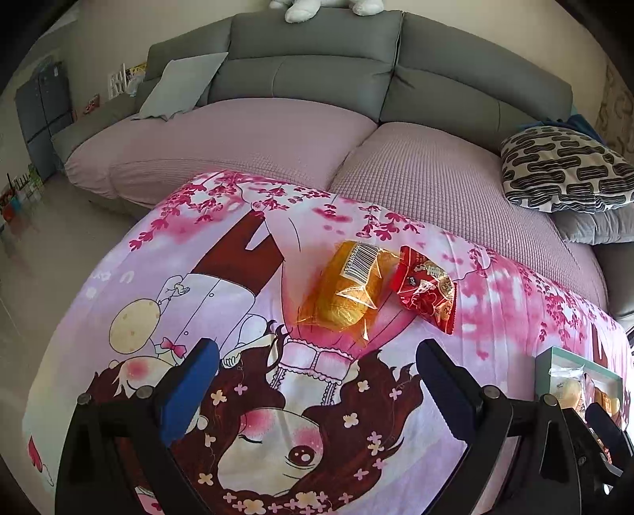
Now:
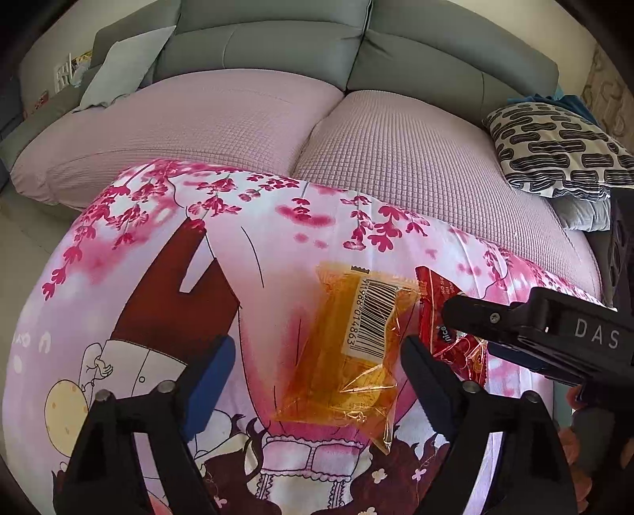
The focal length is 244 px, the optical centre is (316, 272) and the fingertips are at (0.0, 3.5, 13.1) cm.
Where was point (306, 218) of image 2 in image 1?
[332, 217]
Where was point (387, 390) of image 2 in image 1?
[369, 311]
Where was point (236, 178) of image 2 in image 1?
[286, 188]
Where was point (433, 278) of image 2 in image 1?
[412, 253]
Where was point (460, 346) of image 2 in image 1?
[428, 297]
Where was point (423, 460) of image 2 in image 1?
[399, 382]
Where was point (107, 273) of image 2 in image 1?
[190, 237]
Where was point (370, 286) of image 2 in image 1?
[361, 245]
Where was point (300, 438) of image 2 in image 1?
[310, 343]
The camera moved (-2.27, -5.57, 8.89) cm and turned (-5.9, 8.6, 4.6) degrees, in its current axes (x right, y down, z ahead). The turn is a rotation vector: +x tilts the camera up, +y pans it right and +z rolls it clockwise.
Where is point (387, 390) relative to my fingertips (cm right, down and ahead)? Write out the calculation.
In image 1: (369, 311)
Lens distortion: too large to triangulate
Depth by eye ≈ 11.6 cm
Right of the camera ≈ 3.8 cm
Down from the camera ≈ 6.3 cm
From the fingertips = (right, down, depth) − fingertips = (3.8, 6.3, 11.6) − (0.0, 3.5, 13.1) = (3.8, 2.8, -1.5) cm
Between the fingers? no
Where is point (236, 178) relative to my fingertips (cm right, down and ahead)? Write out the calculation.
In image 1: (286, 188)
Lens distortion: too large to triangulate
Depth by eye ≈ 22.9 cm
Right of the camera ≈ -8.2 cm
Down from the camera ≈ -9.8 cm
From the fingertips = (right, down, depth) − fingertips = (-8.2, -9.8, 22.9) − (0.0, 3.5, 13.1) = (-8.2, -13.3, 9.8) cm
Between the fingers? no
